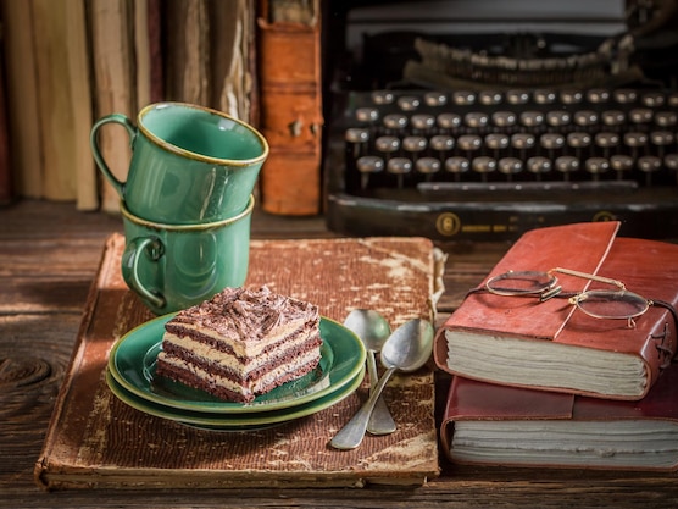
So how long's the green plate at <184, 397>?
0.150 metres
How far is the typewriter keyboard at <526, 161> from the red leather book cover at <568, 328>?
0.442 metres
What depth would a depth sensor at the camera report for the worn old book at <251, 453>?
1.099 metres
